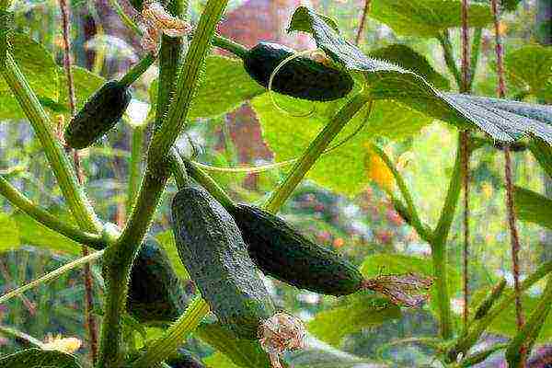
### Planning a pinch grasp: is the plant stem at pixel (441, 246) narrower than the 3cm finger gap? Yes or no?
yes

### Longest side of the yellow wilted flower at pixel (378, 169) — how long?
~3.9cm

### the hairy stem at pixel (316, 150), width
~0.9cm

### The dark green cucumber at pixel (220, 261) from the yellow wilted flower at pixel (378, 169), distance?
~39.0cm

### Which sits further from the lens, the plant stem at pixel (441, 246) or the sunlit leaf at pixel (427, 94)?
the plant stem

